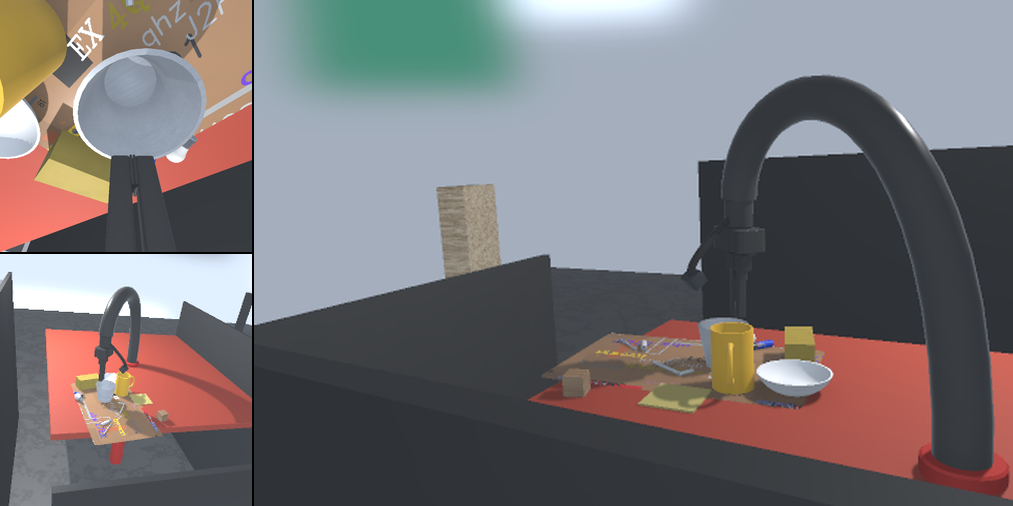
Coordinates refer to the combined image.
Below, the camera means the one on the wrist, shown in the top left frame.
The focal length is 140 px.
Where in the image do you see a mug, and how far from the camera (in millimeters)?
(7, 53), 59 millimeters

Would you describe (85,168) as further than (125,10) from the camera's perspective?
Yes

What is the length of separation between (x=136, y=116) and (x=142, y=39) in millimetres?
77

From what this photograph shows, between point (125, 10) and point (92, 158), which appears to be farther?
point (92, 158)

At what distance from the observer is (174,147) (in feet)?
0.392

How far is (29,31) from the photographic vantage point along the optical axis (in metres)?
0.076

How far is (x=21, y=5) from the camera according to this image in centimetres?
7.6

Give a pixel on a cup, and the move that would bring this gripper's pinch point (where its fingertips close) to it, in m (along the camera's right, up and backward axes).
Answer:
(139, 104), offset (0.012, 0.053, -0.066)

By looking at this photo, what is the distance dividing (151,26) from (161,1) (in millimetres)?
19

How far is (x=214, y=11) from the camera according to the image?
5.05 inches

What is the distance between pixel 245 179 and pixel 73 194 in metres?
0.472

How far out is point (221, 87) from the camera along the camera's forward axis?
0.563 ft

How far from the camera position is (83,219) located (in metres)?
0.376

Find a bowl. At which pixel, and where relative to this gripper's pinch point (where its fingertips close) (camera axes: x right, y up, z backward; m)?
(5, 135), offset (-0.166, 0.014, -0.076)

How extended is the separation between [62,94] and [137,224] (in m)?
0.535

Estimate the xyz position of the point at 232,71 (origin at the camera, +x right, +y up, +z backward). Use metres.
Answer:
(0.117, 0.060, -0.162)

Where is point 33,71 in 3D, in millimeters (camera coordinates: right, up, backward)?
(-54, 31, -80)

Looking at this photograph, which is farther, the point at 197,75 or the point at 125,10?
the point at 125,10

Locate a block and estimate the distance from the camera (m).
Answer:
(76, 168), 0.167 m

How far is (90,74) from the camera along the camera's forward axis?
79 mm

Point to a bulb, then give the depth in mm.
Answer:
(182,150), 199 mm

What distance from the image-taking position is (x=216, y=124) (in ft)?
0.675
